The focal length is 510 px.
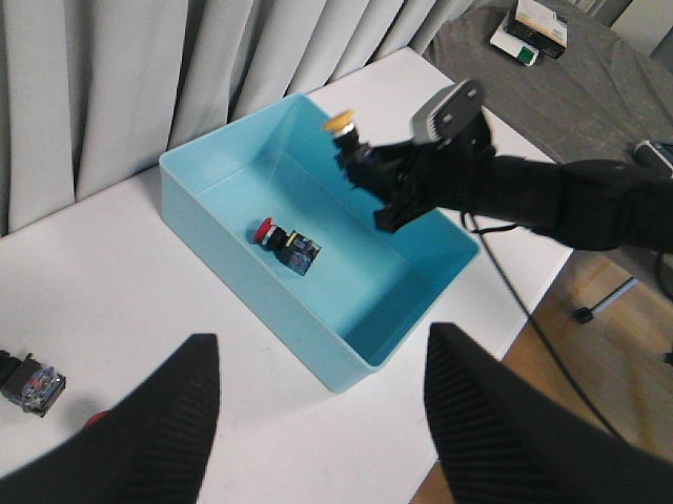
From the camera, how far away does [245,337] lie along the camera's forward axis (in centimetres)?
56.3

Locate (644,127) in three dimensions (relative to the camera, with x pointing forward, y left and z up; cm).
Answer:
(114.5, -67.7, 22.4)

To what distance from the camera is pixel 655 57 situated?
161.9cm

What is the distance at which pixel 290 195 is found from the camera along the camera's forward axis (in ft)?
2.28

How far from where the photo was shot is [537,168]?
414 millimetres

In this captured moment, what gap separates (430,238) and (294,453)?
0.986 ft

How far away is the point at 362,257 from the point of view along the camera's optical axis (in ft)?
2.22

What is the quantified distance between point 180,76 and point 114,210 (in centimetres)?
17.1

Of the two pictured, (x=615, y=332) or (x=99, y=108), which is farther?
(x=615, y=332)

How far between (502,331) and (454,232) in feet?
0.55

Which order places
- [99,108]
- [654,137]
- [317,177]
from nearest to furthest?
[99,108]
[317,177]
[654,137]

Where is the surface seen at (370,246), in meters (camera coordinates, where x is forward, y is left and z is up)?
(0.694, -0.046, -0.023)

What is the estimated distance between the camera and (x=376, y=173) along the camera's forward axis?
50.2 centimetres

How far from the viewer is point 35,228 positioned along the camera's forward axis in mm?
552

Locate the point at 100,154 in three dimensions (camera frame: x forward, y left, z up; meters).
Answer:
(0.543, 0.247, 0.078)

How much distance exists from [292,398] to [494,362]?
18.83 inches

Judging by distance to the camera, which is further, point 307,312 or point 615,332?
point 615,332

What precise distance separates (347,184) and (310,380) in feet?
0.88

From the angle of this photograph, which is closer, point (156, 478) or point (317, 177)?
point (156, 478)

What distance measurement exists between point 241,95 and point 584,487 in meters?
0.70

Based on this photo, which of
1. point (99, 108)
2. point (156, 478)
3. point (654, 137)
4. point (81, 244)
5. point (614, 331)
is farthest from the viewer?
point (614, 331)

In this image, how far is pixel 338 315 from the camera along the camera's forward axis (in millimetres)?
614

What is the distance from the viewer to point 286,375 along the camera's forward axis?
1.818ft
